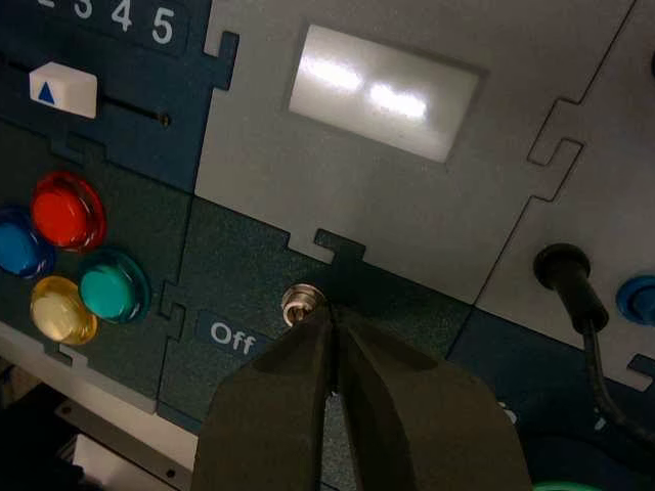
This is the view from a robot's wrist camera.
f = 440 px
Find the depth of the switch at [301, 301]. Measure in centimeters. 14.6 centimeters.
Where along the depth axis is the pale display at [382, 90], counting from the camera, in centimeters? 12.3 centimeters.
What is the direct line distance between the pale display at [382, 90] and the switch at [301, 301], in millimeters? 71 millimeters.
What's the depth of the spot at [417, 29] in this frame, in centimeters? 11.5 centimeters.
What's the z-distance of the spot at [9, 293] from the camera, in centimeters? 19.0 centimeters.
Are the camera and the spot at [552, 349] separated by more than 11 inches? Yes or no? No.
